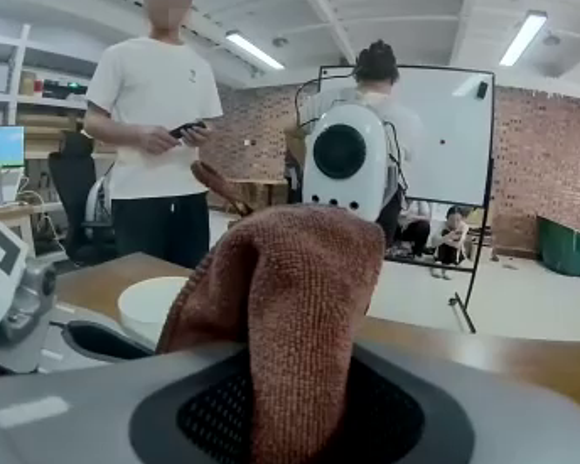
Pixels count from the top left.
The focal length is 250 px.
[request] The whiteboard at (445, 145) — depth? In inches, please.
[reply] 55 in
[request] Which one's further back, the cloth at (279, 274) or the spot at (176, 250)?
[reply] The spot at (176, 250)
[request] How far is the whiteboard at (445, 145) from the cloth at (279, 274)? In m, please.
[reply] 1.74 m
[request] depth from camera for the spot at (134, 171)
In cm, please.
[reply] 78 cm
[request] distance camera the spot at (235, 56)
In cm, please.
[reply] 383 cm
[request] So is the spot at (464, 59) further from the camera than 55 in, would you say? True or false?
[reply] True
